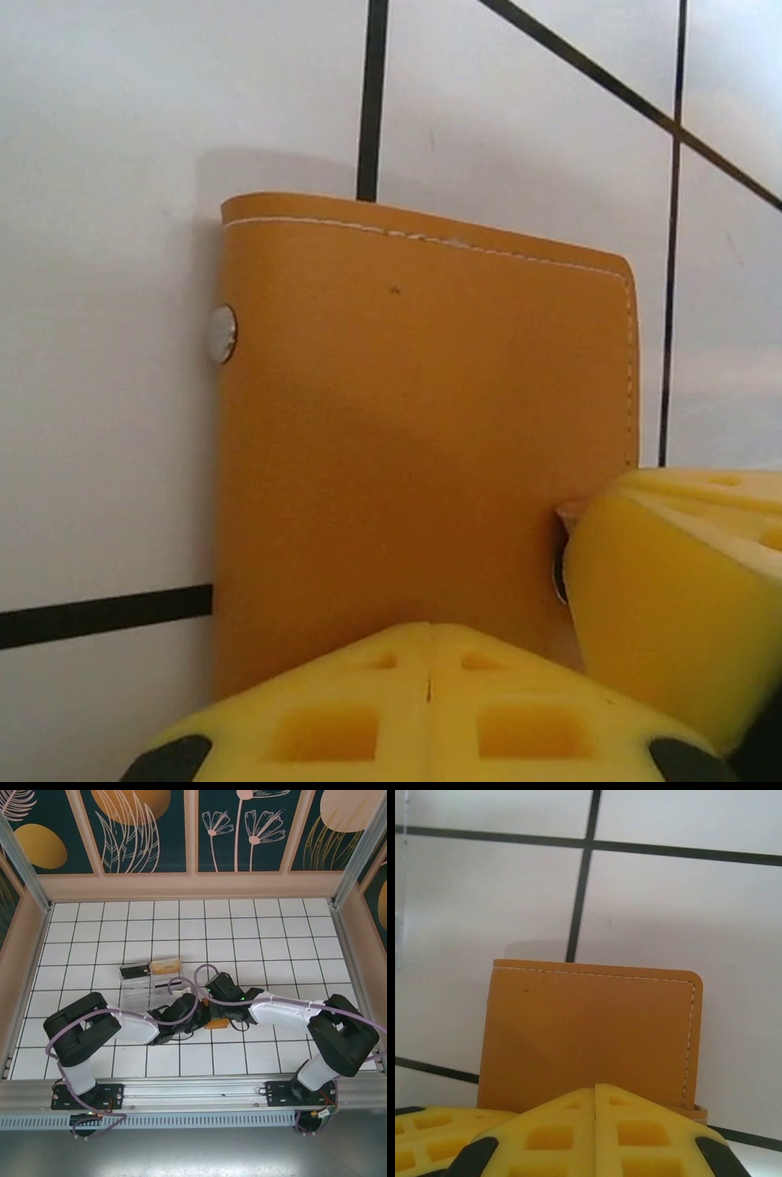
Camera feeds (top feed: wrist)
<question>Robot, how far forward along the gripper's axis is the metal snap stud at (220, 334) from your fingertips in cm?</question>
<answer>1.0cm</answer>
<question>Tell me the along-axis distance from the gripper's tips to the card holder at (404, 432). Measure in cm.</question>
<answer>1.0cm</answer>
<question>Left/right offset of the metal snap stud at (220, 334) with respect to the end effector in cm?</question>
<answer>left 2.5cm</answer>
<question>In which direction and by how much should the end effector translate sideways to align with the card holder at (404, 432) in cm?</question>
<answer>left 0.3cm</answer>
